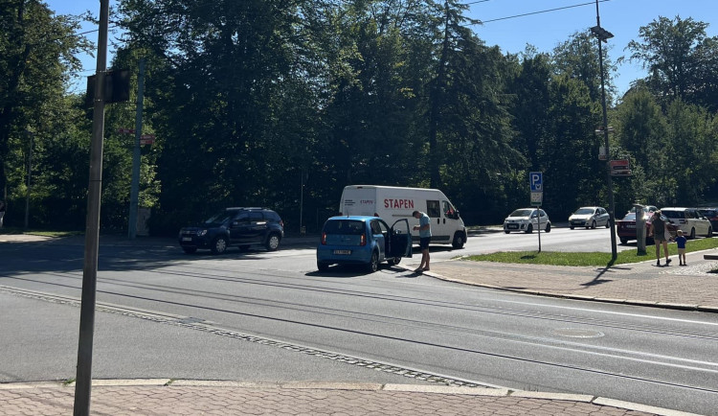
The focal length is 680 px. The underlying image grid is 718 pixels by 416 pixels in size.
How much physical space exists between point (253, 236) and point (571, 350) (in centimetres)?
1965

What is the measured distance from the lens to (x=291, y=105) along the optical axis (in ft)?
114

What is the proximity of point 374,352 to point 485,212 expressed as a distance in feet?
159

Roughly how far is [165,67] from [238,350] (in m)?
29.8

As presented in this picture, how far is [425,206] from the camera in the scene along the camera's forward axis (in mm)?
27844

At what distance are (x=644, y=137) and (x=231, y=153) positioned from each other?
51.8 metres

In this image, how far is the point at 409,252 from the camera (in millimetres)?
21719

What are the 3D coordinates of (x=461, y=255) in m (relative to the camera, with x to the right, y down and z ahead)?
(3.83, 1.77, 25.31)

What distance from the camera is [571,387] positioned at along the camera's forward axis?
681 cm

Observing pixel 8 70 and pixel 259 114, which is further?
pixel 8 70

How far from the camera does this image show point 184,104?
3459cm

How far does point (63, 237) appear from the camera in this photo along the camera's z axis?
33875 mm

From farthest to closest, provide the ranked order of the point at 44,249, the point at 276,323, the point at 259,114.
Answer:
the point at 259,114
the point at 44,249
the point at 276,323

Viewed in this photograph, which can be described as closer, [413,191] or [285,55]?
[413,191]

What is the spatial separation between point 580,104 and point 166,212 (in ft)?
135

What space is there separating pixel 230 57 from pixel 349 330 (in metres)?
26.6

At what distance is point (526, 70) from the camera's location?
63.2m

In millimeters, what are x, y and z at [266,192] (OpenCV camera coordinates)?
(-5418, -926, 39844)

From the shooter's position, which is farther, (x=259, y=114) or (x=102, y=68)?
(x=259, y=114)

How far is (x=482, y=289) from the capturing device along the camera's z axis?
52.0 feet

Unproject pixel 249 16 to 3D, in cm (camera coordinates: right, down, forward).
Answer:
(-548, -954, 3394)

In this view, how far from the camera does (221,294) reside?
13.8 m

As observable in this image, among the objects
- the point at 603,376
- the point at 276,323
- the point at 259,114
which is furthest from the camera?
the point at 259,114
